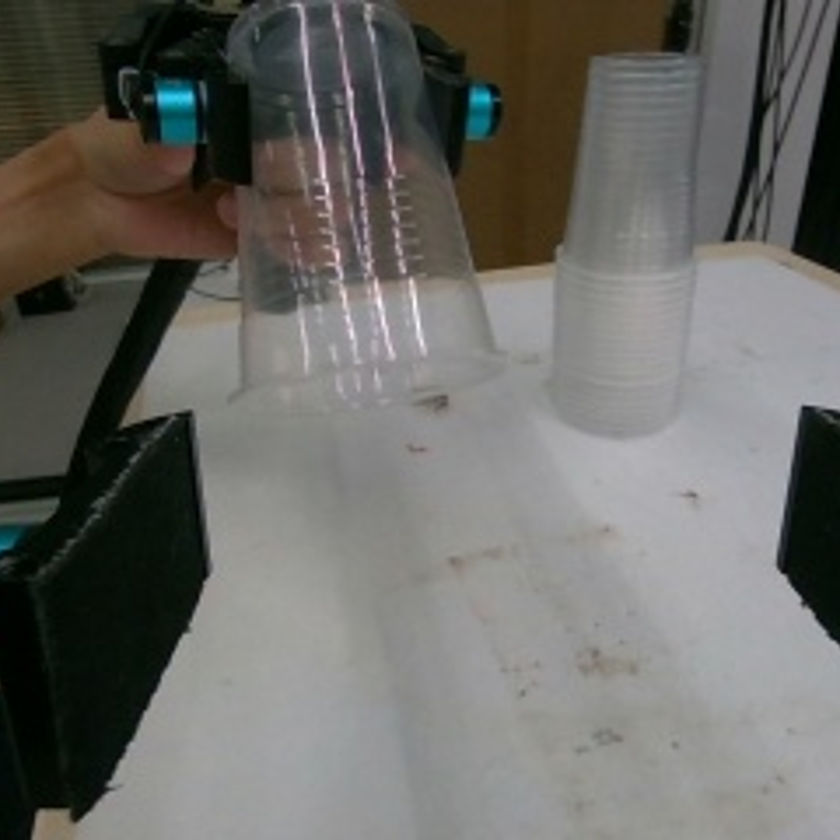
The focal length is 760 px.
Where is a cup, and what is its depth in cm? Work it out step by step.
Location: (365, 334)
Edge pixels: (239, 206), (456, 201)
Span in the image = √((456 − 239)² + (206 − 201)²) = 217 px
Physical span ≈ 5.0 cm
Distance from the camera = focal length × physical span / span in the image = 760 × 5.0 / 217 = 17.5 cm
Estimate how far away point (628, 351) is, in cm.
37.7
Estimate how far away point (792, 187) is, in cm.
148.9
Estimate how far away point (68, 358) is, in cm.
212.7
